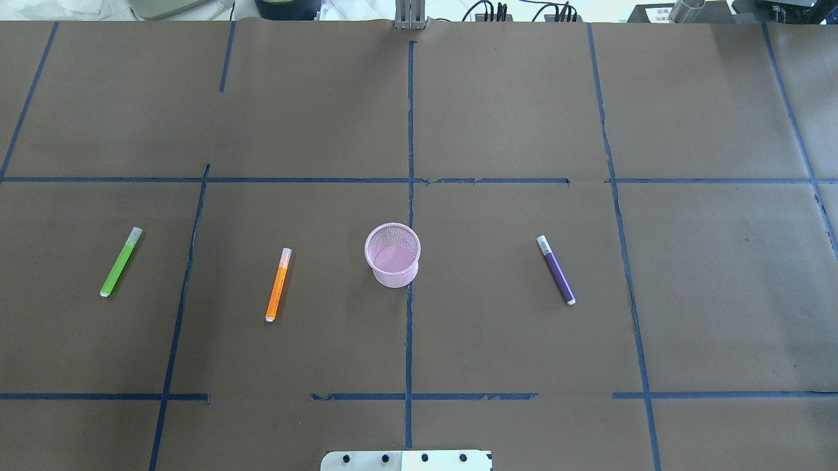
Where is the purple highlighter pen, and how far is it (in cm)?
(555, 269), 82.6 cm
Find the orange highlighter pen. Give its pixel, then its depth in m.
(275, 297), 0.805 m
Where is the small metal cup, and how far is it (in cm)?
(683, 11), 107.5 cm
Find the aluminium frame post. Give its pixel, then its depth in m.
(410, 14), 0.996 m
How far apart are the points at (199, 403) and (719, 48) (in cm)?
127.2
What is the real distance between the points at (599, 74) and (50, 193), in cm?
113.5
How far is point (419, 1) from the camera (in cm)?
95.9
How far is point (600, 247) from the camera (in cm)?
85.5
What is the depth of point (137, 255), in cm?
83.2
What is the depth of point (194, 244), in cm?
85.1
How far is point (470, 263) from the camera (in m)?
0.839
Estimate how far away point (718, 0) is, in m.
1.123
